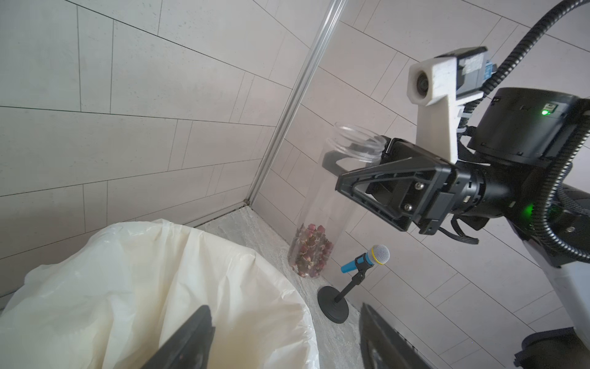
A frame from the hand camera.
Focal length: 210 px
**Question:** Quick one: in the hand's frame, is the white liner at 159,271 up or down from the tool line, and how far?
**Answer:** It's 0.124 m down.

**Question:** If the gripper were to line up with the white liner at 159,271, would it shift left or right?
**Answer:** Left.

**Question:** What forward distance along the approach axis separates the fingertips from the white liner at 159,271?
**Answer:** 0.141 m or so.

